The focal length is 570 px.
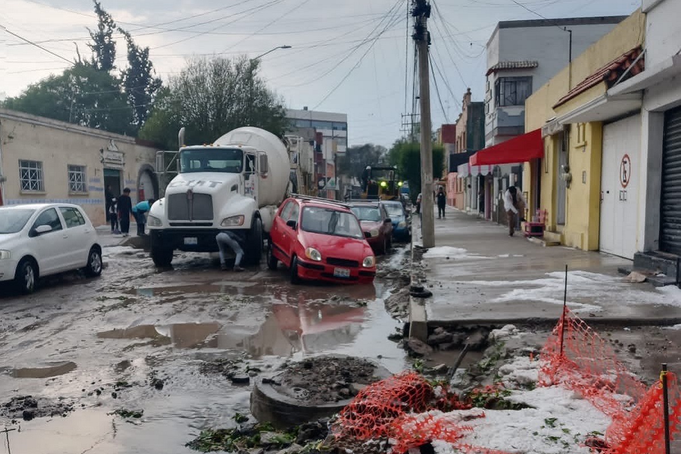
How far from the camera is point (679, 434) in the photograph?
143 inches

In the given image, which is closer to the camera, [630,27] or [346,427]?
[346,427]

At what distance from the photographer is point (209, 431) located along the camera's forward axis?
14.7ft

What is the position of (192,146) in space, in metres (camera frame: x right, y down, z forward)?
(-3.72, -2.02, 14.41)

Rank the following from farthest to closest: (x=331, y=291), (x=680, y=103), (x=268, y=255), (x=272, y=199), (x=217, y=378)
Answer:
1. (x=272, y=199)
2. (x=268, y=255)
3. (x=331, y=291)
4. (x=680, y=103)
5. (x=217, y=378)

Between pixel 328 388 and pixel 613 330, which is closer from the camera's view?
pixel 328 388

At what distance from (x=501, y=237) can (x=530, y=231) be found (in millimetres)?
1420

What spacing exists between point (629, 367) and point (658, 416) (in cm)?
216

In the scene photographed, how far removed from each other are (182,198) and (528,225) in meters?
10.6

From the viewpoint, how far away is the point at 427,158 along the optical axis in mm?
15977

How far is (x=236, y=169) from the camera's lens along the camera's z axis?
1432cm

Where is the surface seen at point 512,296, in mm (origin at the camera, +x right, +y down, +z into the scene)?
(2583, 1046, 8617)

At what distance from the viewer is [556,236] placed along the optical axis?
15836mm

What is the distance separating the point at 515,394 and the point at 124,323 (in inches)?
222

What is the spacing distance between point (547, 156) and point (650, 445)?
15.5 m

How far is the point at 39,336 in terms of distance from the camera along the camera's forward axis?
291 inches

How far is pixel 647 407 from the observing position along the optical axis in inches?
125

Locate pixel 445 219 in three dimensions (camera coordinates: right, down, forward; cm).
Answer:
(603, -44, 3281)

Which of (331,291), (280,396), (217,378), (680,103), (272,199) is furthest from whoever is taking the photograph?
(272,199)

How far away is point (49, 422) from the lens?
460 centimetres

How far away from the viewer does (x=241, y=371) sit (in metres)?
5.95

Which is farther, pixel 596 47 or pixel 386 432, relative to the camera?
pixel 596 47

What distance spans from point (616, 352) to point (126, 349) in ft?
17.8
